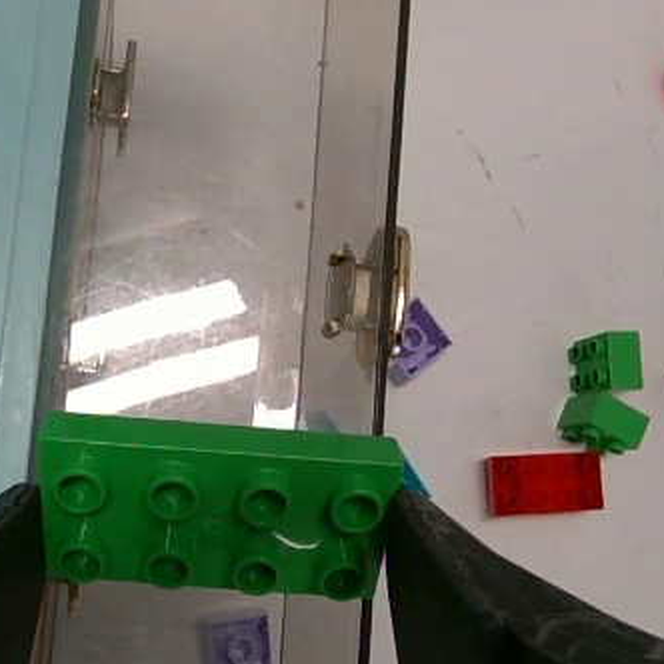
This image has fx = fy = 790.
Which side edge of the image is the green lego at (169, 505) not nearer to than the red lego at (537, 481), right or left? Answer in JSON.
Answer:
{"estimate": "right"}
If I want to set a napkin beside the red lego at (537, 481) on the side facing the green lego at (169, 505), which side of the red lego at (537, 481) is that in the image, left or right? Answer in JSON.
Answer:
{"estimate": "left"}
If the camera moved only as far as the green lego at (169, 505) is away, would it still fall short of the red lego at (537, 481)? Answer in JSON.
Answer:
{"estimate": "yes"}
Does the green lego at (169, 505) miss out on being the more distant of it and the small green brick at (595, 421) from the lens? Answer in JSON.
Answer:
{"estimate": "yes"}
Would it be wrong to say the small green brick at (595, 421) is in the left half of the picture? Answer in JSON.
Answer:
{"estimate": "yes"}
